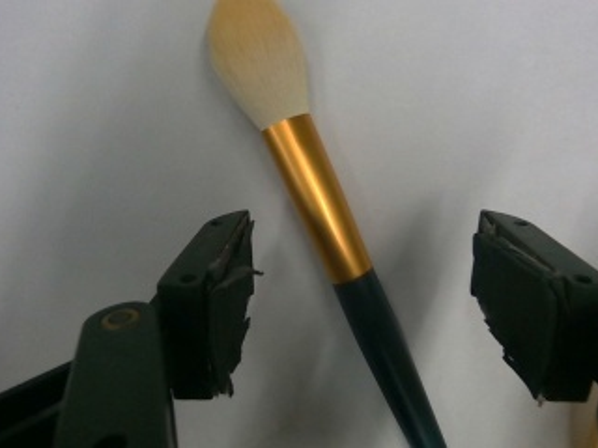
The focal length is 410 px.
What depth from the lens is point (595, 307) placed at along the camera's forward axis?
63 millimetres

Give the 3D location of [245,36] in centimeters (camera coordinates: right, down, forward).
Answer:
(-1.3, -4.7, 10.2)

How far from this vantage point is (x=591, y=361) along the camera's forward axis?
0.214ft

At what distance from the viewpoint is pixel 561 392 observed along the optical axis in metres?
0.068

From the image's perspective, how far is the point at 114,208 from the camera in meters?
0.117

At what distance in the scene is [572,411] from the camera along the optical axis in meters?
0.124

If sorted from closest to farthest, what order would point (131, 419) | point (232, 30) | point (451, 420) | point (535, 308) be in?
point (131, 419), point (535, 308), point (232, 30), point (451, 420)

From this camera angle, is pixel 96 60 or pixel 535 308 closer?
pixel 535 308

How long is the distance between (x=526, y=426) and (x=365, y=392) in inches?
2.13

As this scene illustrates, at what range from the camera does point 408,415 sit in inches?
4.49

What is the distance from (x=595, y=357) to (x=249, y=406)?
9.1 centimetres

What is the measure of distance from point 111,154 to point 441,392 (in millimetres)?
121

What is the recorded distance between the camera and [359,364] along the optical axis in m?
0.121

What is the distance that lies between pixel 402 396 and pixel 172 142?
0.097 metres

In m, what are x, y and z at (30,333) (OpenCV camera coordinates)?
(-0.075, 0.031, 0.119)

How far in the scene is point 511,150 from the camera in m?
0.119

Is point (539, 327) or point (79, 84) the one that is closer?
point (539, 327)
